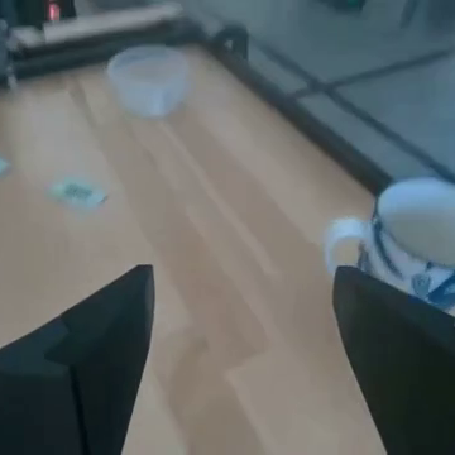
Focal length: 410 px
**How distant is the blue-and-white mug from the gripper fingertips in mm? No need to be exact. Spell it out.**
two hundred sixty-three millimetres

